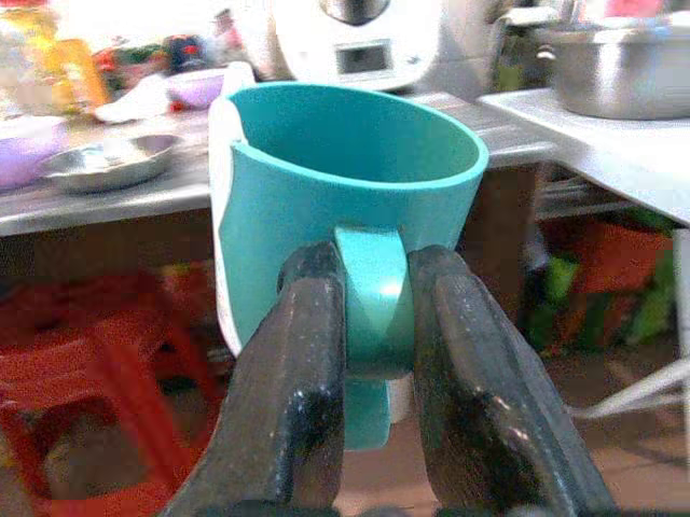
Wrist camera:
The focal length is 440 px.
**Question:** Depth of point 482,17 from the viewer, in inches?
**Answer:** The depth is 40.7 in.

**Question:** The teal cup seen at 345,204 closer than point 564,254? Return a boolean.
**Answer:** true

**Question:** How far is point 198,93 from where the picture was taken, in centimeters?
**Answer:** Maybe 85.5 cm.

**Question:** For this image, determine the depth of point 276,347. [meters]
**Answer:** The camera is 0.062 m from point 276,347.

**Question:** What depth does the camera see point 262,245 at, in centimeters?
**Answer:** Maybe 10.6 cm.

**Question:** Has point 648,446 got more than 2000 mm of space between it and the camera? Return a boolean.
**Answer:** false

